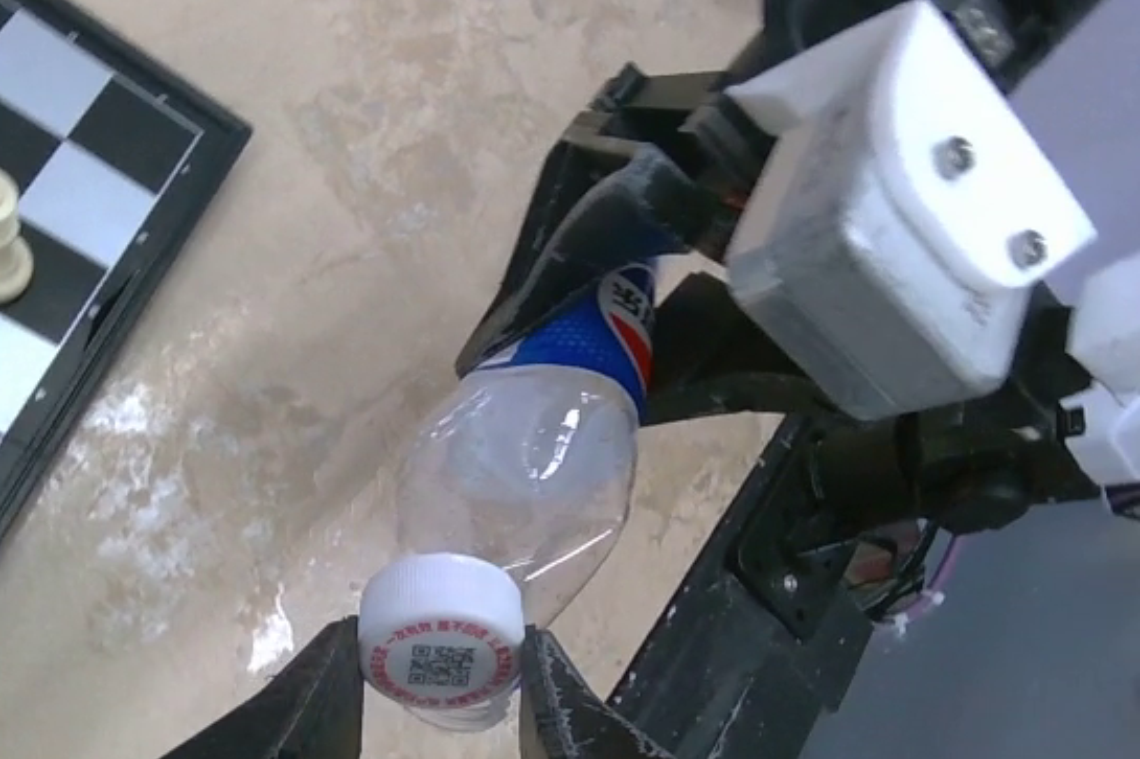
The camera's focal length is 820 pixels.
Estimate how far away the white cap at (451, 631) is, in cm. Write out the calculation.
Physical span ≈ 2.7 cm
Edge pixels: (358, 631), (523, 631)
Span in pixels = 523 - 358 = 165 px
Depth = focal length × physical span / span in pixels = 820 × 2.7 / 165 = 13.4 cm
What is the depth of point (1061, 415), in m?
0.342
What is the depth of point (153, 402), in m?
0.310
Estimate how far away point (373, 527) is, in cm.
34.7
